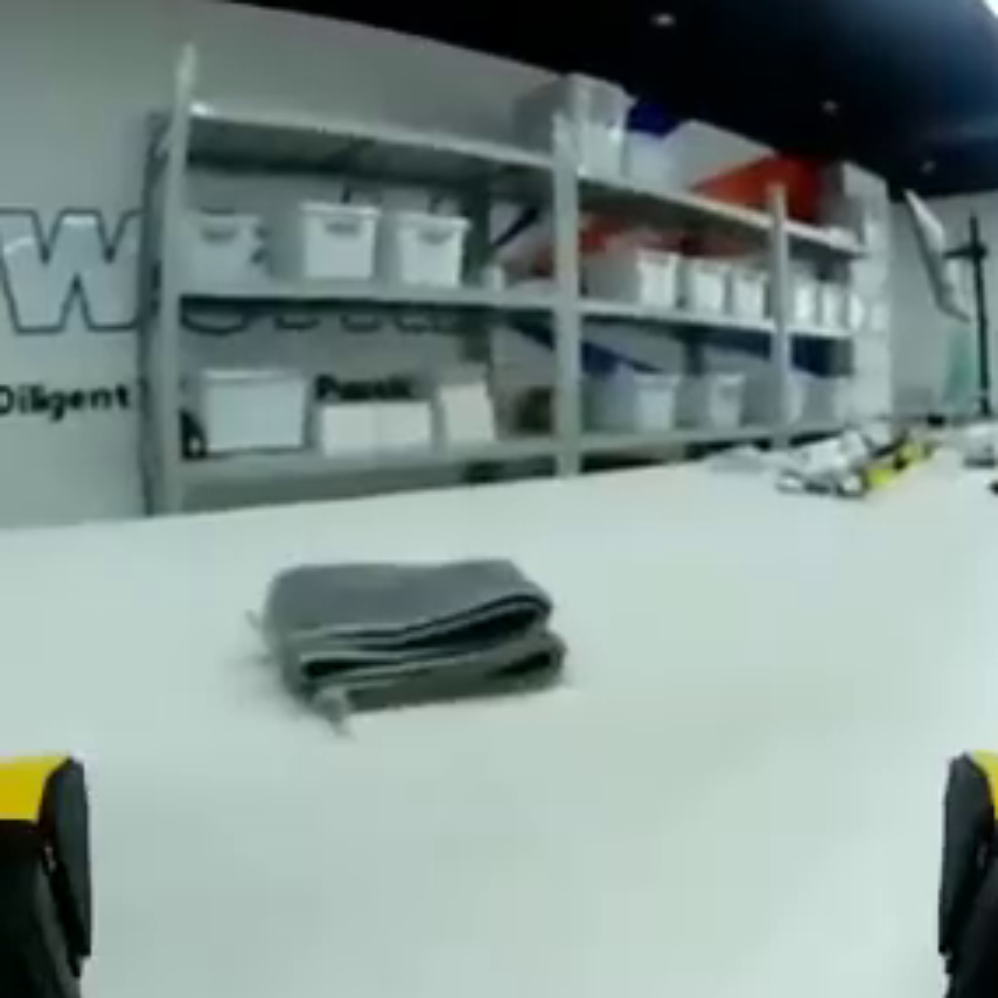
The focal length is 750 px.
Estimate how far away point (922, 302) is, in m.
5.148
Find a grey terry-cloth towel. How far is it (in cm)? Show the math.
Location: (369, 635)
Opposite edges: (275, 650), (552, 604)
Size in the image = √((552 - 275)² + (650 - 604)²) = 281 px
Actual size ≈ 17.5 cm
Distance from the camera = focal length · actual size / size in the image = 750 · 17.5 / 281 = 46.7 cm
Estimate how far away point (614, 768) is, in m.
0.357
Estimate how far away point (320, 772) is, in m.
0.351
